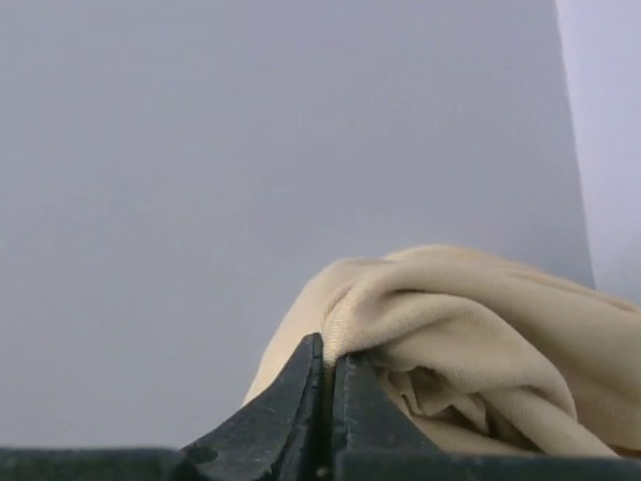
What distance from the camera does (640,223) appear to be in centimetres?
50.1

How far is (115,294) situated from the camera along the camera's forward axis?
515mm

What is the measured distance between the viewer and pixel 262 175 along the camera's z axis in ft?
1.592

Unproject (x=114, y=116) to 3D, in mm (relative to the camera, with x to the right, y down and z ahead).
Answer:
(-150, -89, 430)

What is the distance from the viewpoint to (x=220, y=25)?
16.19 inches

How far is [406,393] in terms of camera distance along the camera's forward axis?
0.149 meters

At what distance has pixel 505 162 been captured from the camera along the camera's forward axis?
538 millimetres

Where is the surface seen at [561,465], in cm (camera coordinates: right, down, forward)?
(1.4, 1.3, 3.2)

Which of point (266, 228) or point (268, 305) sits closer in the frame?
point (266, 228)

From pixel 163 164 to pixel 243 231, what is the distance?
0.092m

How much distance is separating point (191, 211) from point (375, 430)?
0.424 metres

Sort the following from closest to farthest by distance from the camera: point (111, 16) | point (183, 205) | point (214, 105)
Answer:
point (111, 16) → point (214, 105) → point (183, 205)

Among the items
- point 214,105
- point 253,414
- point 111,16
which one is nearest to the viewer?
point 253,414

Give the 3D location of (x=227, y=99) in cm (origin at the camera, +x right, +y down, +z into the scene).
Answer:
(-7.0, -10.6, 44.3)

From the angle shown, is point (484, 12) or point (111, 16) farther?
point (484, 12)

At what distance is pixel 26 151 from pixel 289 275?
0.792ft

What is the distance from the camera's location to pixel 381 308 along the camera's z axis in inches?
5.48

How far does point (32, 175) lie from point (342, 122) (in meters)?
0.240

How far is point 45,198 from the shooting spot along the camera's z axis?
45.1 cm

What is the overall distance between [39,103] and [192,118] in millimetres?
103

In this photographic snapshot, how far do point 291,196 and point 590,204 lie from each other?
0.314 meters

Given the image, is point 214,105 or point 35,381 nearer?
point 214,105

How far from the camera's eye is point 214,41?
1.367 feet
